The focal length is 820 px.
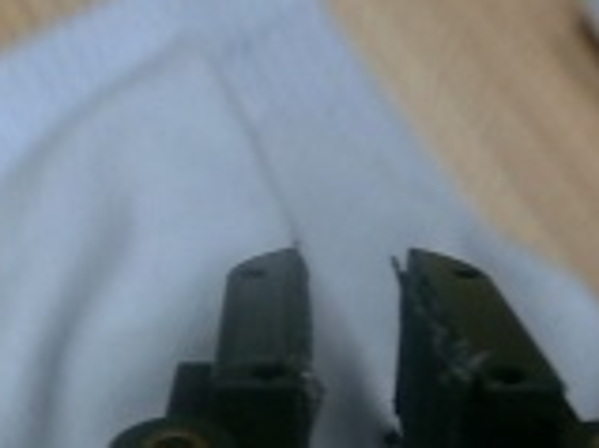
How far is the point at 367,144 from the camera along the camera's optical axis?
0.454 feet

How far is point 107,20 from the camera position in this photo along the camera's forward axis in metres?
0.146

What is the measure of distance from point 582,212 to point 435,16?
46 mm

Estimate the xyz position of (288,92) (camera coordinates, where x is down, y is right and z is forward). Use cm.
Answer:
(-2.2, -0.2, 14.1)

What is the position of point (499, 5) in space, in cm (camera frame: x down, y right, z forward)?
(-4.1, 3.8, 16.1)

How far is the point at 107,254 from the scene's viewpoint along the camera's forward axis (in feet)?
0.343

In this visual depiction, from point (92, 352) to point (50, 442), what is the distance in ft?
0.039

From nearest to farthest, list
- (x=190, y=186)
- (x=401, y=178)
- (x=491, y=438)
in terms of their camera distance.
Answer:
(x=491, y=438)
(x=190, y=186)
(x=401, y=178)

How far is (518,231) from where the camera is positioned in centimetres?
14.2

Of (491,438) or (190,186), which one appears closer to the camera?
(491,438)

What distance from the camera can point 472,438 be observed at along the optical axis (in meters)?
0.074

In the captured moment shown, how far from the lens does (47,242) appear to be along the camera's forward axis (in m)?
0.104

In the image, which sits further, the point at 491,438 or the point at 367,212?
the point at 367,212

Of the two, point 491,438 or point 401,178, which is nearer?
point 491,438

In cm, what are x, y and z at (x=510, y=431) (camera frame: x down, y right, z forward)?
(1.9, 1.9, 7.4)

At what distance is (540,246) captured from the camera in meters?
0.141

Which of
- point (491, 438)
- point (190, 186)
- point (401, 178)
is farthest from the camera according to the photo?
point (401, 178)

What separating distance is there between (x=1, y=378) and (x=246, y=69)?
0.071 meters

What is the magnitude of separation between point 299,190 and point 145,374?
0.125 feet

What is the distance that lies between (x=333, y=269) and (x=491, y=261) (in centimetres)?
2.5

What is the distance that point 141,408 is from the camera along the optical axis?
9.7 cm

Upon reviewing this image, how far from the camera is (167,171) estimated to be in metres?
0.112

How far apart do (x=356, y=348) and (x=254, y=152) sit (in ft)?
0.103
